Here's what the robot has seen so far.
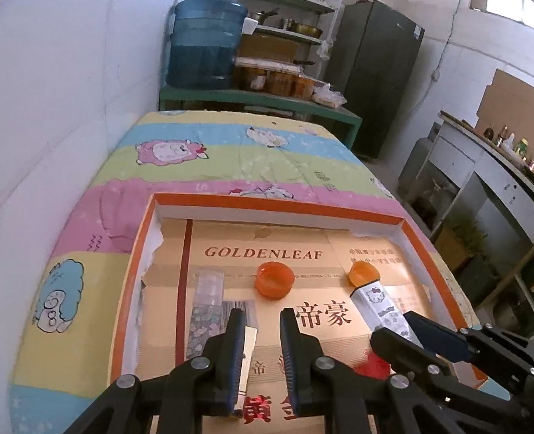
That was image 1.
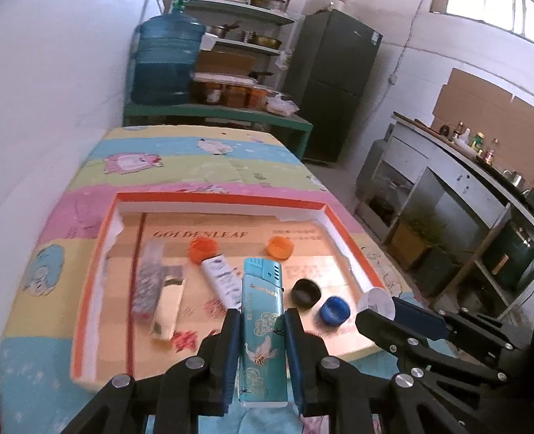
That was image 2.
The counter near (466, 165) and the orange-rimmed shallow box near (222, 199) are 1189 millimeters apart.
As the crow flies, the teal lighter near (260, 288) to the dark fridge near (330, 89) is 2174 millimeters.
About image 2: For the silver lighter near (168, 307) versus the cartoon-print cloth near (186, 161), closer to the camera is the silver lighter.
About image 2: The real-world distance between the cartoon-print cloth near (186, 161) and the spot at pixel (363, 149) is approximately 2115 millimeters.
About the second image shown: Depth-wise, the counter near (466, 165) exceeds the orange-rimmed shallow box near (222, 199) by 561 millimeters.
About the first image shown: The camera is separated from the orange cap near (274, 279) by 188 millimeters.
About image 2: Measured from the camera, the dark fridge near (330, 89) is 1880 millimeters away.
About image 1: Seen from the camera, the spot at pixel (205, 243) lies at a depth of 222 millimeters.
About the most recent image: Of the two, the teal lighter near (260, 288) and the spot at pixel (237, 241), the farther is the spot at pixel (237, 241).
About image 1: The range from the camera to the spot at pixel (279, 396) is 128 millimeters.
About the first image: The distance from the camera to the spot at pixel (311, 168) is 413 millimeters.
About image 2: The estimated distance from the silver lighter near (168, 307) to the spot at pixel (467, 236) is 1593 millimeters.
